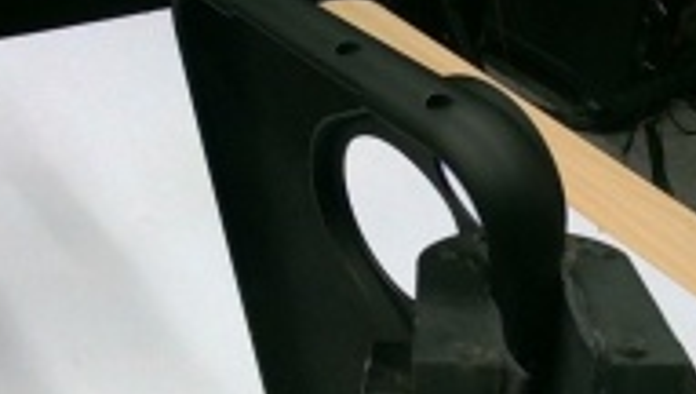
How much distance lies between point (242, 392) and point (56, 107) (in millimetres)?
285

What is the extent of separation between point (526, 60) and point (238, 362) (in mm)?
1525

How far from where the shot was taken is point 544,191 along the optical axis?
8.8 centimetres

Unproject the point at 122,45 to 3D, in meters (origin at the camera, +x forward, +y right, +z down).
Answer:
(0.643, -0.170, -0.115)

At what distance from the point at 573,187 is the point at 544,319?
0.480 m

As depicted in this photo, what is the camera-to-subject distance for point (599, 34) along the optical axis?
1.677 m

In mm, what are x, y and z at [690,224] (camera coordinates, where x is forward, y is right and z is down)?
(523, 237, 18)

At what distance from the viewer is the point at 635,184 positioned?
1.838 ft

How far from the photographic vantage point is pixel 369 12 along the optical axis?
30.33 inches

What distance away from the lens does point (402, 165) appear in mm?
530

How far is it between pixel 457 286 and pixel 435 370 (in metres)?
0.018

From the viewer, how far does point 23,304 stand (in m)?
0.417

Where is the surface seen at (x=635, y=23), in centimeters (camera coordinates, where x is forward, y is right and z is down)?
(163.8, 61.0, -36.7)

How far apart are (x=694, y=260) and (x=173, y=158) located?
343 mm

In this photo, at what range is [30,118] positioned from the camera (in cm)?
55.5

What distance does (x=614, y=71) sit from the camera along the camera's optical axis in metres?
1.703

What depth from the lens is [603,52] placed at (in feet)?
5.553

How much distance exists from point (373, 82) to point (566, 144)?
52.9 centimetres
